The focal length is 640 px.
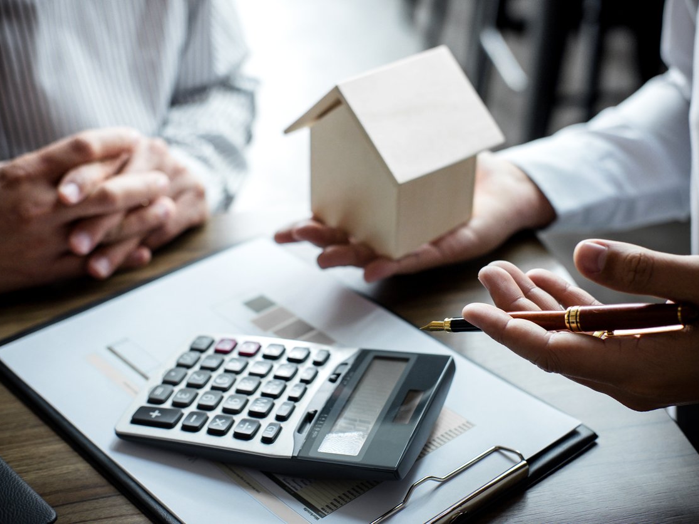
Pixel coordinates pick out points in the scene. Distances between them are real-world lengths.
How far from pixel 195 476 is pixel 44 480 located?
105 millimetres

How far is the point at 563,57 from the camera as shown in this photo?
175 centimetres

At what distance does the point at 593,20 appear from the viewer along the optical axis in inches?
71.9

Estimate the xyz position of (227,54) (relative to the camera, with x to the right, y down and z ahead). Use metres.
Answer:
(-0.20, -0.34, 1.07)

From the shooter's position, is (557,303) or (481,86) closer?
(557,303)

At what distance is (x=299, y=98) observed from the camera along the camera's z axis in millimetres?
2603

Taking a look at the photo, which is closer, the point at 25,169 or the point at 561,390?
the point at 561,390

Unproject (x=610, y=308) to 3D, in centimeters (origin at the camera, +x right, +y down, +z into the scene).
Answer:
(16, 3, 39)

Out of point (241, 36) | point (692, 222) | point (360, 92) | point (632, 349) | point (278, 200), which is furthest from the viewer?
point (278, 200)

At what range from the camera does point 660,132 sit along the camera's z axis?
80cm

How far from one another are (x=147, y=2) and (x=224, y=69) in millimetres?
154

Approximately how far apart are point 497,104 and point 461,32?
582mm

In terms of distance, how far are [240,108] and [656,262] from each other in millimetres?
839

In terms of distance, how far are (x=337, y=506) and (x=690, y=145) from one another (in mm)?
664

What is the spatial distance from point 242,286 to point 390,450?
0.94 feet

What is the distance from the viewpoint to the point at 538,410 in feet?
1.60

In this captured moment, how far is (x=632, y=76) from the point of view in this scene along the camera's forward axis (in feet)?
6.85

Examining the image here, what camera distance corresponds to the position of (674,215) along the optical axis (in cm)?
86

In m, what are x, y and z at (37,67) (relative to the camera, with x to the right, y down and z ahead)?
(-0.43, -0.27, 0.90)

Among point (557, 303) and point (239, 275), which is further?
point (239, 275)

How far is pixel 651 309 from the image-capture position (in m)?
0.39

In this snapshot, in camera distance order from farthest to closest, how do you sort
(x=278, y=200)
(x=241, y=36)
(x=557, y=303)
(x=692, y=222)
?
(x=278, y=200)
(x=241, y=36)
(x=692, y=222)
(x=557, y=303)

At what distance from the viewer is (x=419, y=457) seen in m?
0.44
